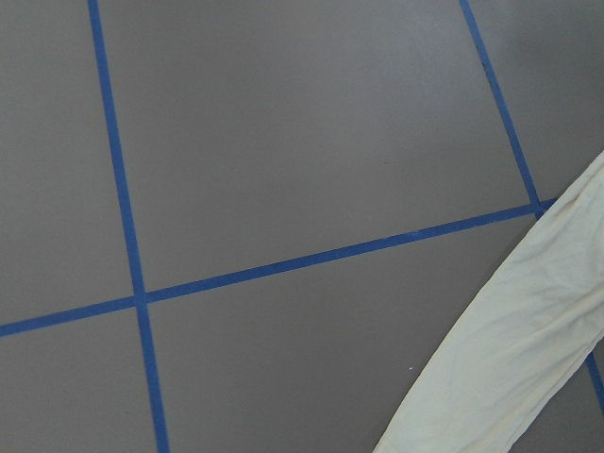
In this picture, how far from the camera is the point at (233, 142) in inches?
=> 17.2in.
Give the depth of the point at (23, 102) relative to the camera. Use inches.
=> 16.8in.
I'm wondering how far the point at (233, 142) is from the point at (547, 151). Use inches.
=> 13.0in.
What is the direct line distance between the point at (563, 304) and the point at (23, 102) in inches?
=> 22.2in.
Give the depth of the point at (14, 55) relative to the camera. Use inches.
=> 17.2in.
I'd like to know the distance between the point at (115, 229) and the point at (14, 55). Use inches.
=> 8.3in.
